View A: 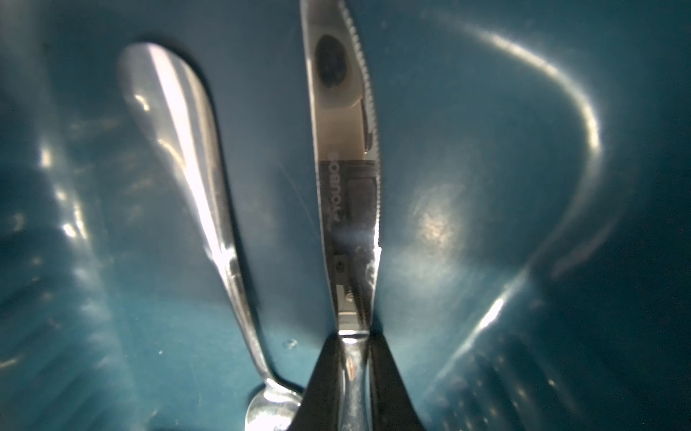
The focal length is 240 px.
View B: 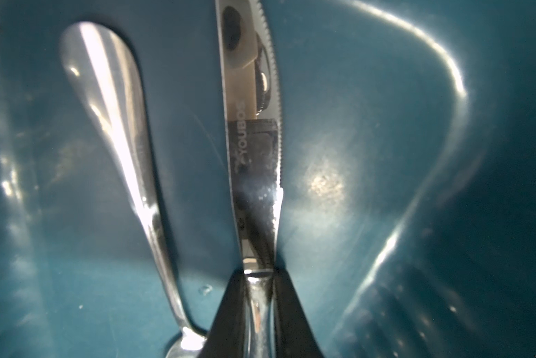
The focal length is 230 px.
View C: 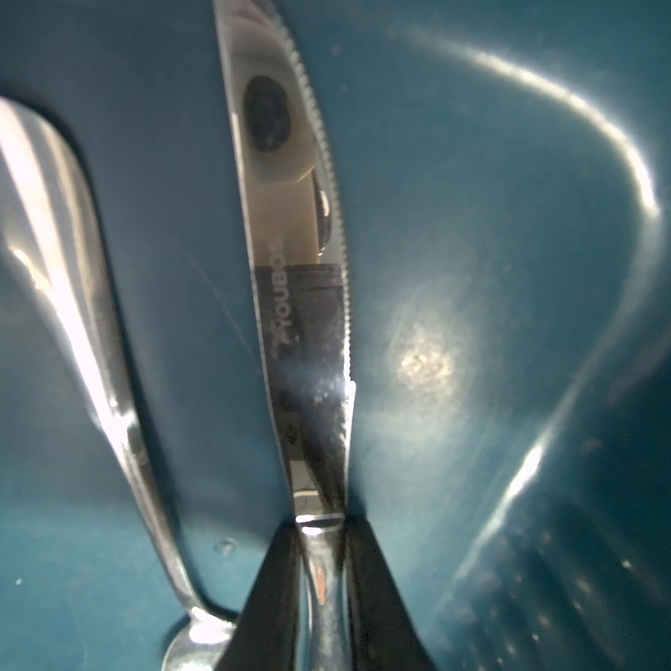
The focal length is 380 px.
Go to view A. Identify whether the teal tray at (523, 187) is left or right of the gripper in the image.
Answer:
right
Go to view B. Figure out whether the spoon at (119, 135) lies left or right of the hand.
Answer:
left
